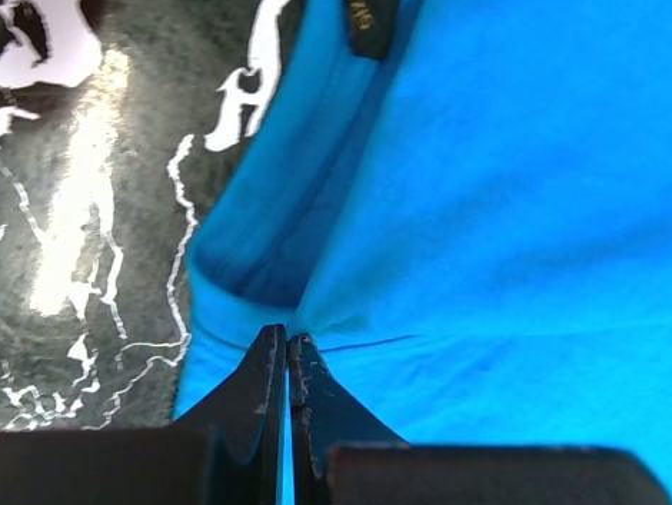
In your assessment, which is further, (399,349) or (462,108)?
(399,349)

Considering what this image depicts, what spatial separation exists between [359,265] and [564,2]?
0.089m

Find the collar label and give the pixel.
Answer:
[362,13]

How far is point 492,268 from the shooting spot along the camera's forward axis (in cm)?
17.5

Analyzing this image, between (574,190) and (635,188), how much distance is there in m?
0.021

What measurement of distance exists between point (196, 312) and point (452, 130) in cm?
9.0

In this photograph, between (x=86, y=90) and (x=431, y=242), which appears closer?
(x=86, y=90)

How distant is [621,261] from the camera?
0.184 m

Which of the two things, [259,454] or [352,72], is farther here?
[352,72]

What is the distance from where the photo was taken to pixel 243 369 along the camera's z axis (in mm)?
111

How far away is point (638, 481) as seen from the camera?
0.033 meters

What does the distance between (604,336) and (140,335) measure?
0.516 feet

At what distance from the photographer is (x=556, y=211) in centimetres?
17.5

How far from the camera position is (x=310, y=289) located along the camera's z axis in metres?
0.160

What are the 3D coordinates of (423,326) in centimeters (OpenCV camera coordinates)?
(2.7, 2.3, 17.6)

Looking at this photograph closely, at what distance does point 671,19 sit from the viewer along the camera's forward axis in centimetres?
16.1

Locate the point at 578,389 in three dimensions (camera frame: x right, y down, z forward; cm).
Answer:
(8.7, 5.0, 20.5)

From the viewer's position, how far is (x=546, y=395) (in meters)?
0.203

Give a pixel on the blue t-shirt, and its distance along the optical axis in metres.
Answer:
(524,213), 0.172 metres
